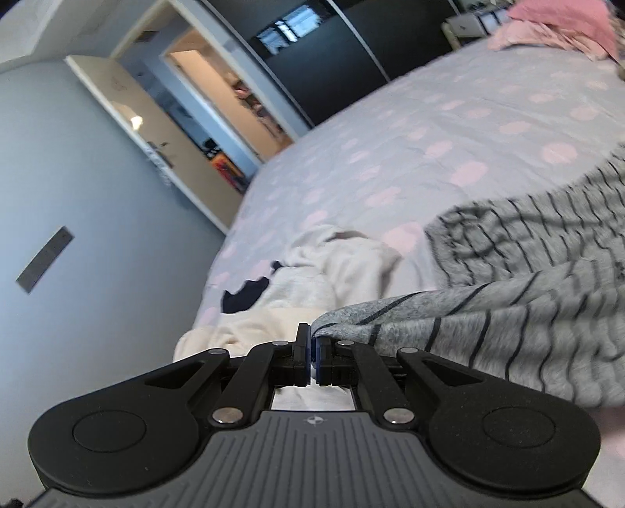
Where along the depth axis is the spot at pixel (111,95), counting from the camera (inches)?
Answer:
54.1 inches
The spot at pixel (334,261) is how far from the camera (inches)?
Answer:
17.5 inches
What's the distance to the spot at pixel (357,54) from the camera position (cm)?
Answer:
175.7 centimetres
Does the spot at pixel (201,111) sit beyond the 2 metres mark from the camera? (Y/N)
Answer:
Y
